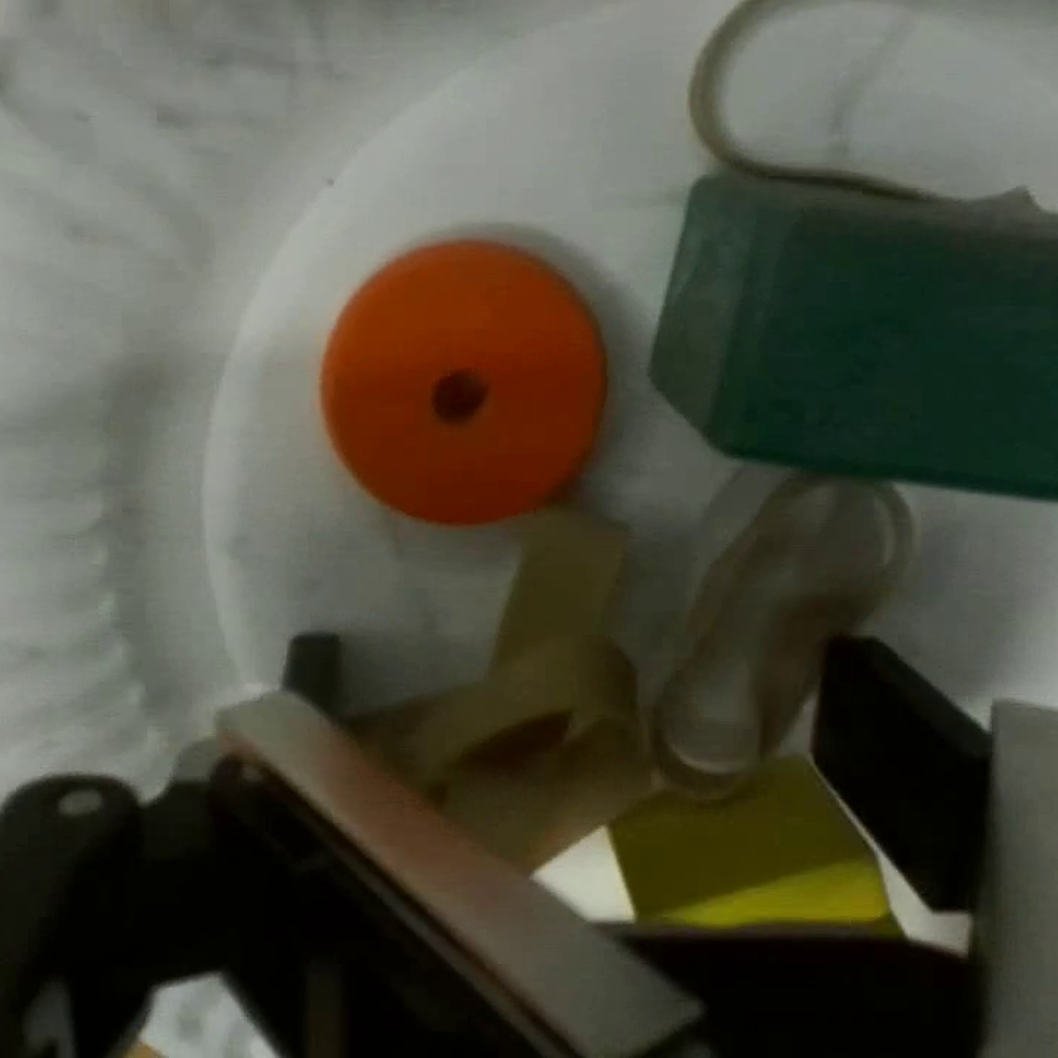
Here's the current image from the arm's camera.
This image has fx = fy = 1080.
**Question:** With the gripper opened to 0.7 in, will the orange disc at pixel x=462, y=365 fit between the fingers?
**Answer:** Nope

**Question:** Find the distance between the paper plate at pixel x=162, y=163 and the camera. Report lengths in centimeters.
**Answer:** 13.6

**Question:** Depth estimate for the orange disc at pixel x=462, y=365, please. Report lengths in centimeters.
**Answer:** 14.4

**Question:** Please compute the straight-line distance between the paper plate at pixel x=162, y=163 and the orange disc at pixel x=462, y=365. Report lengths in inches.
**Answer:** 1.8

